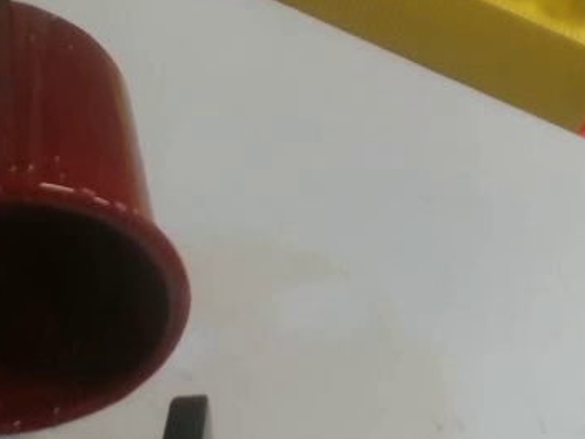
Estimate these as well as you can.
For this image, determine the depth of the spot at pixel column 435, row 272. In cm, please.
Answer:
I'd say 44.6 cm.
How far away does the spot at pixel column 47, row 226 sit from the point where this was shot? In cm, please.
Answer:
Looks like 34.4 cm.
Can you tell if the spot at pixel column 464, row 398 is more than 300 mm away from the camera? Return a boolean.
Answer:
True
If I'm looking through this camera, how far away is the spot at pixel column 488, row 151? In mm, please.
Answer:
Around 517 mm.
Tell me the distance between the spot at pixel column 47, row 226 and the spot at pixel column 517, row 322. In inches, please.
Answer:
8.4 in or so.
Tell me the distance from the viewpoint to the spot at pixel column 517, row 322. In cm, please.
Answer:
Estimated at 44.2 cm.
